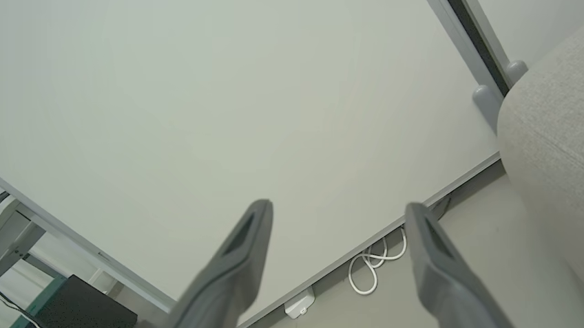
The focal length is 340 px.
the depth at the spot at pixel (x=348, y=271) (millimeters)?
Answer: 948 millimeters
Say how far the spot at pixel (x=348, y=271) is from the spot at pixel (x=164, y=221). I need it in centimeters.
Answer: 50.9 centimeters
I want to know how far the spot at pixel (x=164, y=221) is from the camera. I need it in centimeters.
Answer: 87.1 centimeters
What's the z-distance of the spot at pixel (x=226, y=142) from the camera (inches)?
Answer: 30.3 inches
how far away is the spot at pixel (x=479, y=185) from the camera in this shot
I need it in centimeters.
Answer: 80.0 centimeters
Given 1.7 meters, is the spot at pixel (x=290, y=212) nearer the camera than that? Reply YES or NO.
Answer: YES
